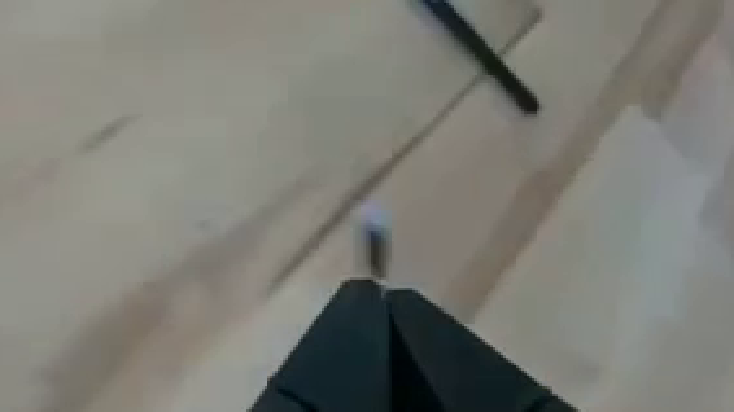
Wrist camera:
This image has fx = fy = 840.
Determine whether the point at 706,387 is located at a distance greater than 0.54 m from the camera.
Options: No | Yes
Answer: No
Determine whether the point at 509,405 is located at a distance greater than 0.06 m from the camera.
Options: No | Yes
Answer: Yes
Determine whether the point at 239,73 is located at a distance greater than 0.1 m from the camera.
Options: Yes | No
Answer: Yes
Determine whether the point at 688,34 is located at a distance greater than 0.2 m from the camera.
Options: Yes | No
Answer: Yes
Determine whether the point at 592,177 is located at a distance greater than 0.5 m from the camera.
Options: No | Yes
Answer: No
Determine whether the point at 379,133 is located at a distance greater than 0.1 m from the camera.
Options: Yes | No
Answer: Yes
